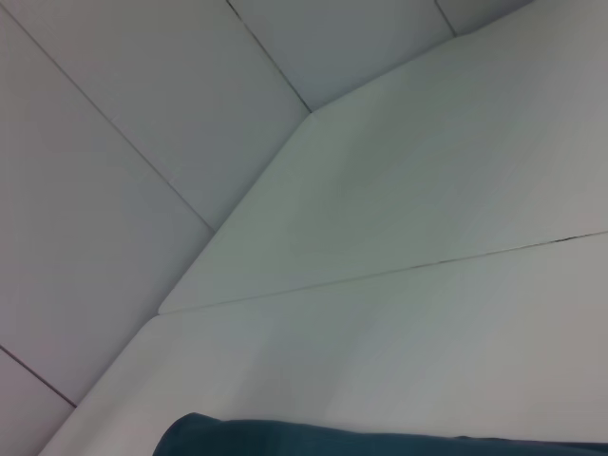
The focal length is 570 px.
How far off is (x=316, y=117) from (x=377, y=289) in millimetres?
725

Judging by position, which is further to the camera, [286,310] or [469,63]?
[469,63]

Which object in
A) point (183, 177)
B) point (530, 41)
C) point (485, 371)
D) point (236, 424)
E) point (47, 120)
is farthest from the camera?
point (183, 177)

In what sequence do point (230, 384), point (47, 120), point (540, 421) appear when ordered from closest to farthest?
point (540, 421), point (230, 384), point (47, 120)

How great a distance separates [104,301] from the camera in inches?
36.94

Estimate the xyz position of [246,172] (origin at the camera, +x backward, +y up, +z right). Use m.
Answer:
(-1.161, 0.118, -0.127)

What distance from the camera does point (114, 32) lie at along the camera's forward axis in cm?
100.4

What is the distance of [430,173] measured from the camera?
0.672 m

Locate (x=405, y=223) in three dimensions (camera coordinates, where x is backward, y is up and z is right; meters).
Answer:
(-0.622, 0.008, 0.104)

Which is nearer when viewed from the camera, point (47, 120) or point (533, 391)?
point (533, 391)

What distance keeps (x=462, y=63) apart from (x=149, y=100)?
541 millimetres

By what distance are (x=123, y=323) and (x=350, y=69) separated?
2.082 feet

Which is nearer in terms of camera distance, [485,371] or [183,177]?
[485,371]

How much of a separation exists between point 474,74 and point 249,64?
53.3 centimetres

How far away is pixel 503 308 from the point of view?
0.428 metres

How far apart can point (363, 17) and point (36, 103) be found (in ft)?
1.873

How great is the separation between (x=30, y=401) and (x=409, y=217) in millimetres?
620

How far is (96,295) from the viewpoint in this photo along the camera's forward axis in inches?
36.67

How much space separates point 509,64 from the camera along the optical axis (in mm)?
760

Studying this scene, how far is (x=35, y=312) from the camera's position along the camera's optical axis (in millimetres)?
868

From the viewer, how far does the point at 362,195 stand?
755 mm

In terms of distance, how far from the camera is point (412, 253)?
567 millimetres

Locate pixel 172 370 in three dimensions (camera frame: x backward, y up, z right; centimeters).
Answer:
(-73.9, -17.8, -17.5)
